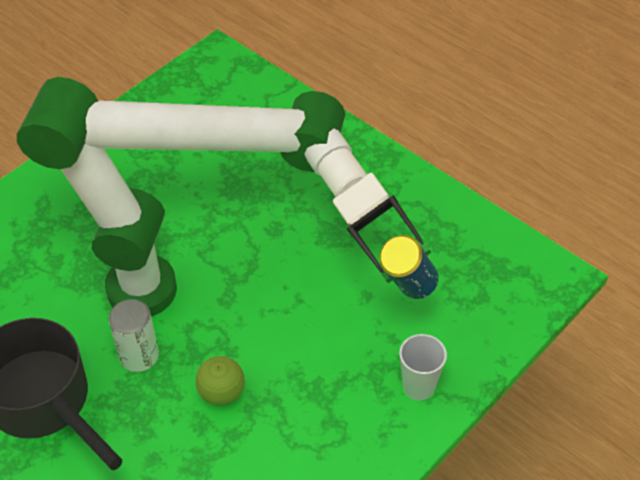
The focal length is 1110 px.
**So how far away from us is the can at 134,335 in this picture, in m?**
1.74

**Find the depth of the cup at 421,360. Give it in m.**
1.80

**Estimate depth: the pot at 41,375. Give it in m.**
1.82

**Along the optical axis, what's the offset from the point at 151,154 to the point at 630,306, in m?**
0.82

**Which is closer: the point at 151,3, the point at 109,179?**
point at 109,179

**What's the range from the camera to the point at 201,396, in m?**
1.76

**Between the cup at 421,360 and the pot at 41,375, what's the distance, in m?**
0.62

